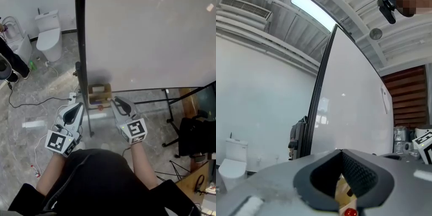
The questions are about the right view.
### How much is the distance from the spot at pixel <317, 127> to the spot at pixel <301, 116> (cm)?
178.8 centimeters

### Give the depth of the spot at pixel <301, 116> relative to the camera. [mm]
1943 millimeters

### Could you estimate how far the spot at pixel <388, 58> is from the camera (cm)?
139.7 centimeters

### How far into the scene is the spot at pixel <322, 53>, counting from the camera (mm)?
1784 millimeters

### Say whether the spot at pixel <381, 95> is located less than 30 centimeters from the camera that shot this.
No

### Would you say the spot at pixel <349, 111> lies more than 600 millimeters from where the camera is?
No

